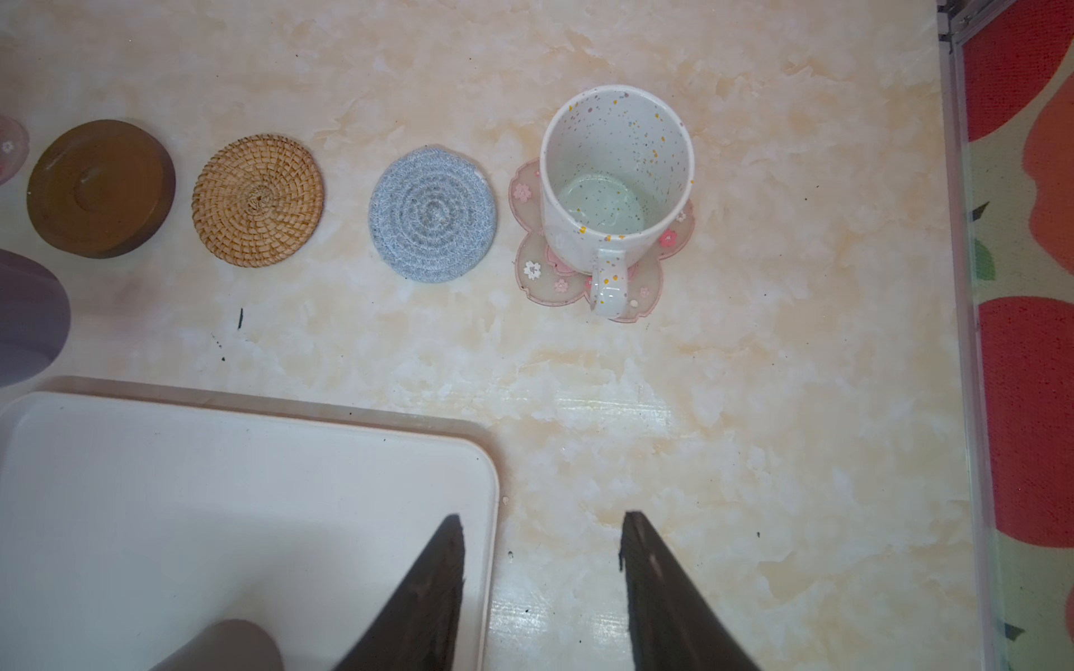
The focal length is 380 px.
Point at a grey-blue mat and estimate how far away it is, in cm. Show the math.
Location: (432, 214)
Edges: (400, 158), (464, 274)
Apparent size = √((464 − 400)² + (274 − 158)²) = 132 px
True size ≈ 11.0 cm
Depth = focal length × true size / apparent size = 380 × 11.0 / 132 = 31.7 cm
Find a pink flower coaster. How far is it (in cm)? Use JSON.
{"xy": [532, 261], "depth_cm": 30.8}
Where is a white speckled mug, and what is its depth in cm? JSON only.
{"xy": [616, 174], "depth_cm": 30.0}
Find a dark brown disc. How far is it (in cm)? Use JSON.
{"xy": [99, 188], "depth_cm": 31.1}
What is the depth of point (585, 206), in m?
0.31
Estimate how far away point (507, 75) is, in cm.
33.4
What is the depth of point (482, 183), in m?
0.31
